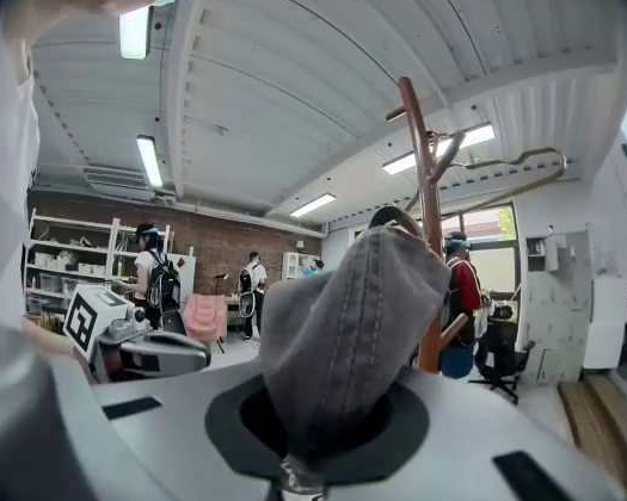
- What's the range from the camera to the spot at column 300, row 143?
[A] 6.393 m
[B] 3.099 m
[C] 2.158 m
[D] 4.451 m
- [C]
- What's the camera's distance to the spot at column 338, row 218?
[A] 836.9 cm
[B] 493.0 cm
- [B]
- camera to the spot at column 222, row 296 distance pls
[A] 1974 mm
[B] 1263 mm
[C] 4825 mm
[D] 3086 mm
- [D]
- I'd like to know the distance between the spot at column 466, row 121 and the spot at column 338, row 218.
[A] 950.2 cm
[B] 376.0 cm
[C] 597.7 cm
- [B]
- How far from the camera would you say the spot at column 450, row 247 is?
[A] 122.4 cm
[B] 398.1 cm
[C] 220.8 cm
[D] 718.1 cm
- [A]
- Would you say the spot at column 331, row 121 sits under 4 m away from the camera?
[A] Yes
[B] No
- [A]
